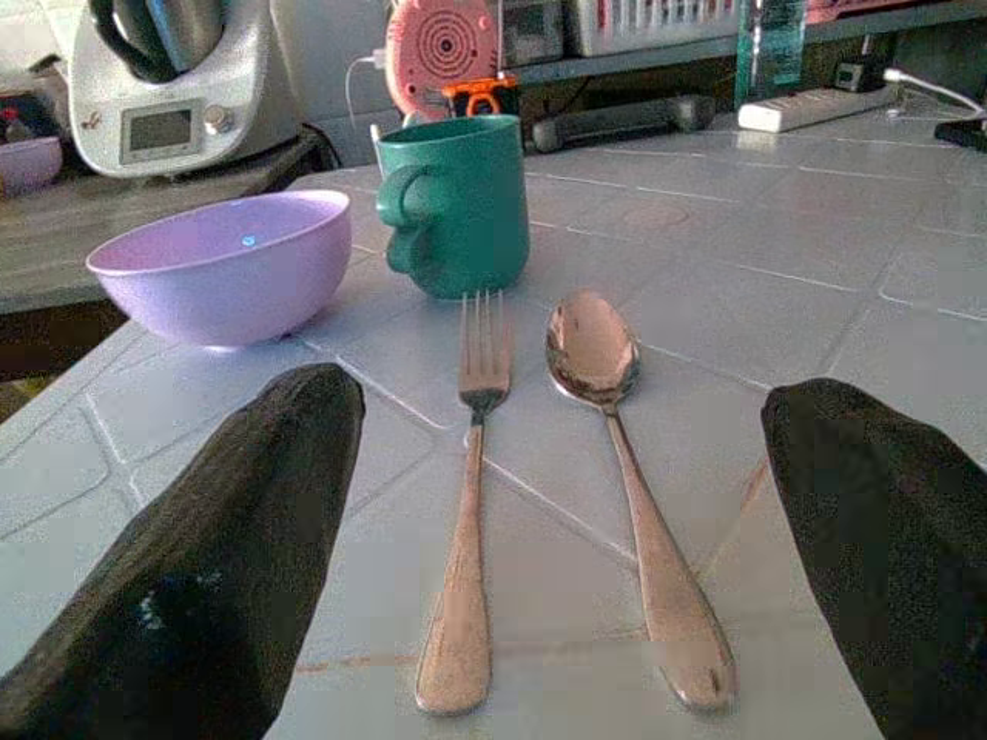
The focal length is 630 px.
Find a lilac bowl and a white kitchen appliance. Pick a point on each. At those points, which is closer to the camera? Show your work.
Lilac bowl: at (232, 273), depth ≈ 29.1 cm
White kitchen appliance: at (227, 108), depth ≈ 82.2 cm
Compare the depths: 29.1 < 82.2
Answer: lilac bowl
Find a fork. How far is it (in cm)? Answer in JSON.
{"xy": [454, 666], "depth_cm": 15.8}
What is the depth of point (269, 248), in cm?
29.2
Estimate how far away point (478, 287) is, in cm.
34.9
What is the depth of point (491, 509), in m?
0.207
